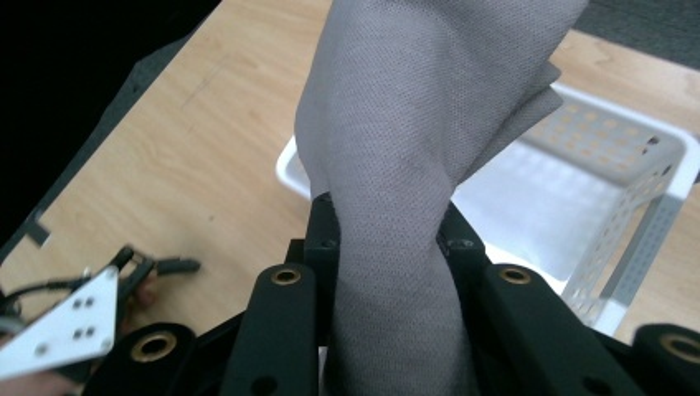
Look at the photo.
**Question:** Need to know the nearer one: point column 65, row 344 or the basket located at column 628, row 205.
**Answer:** Point column 65, row 344.

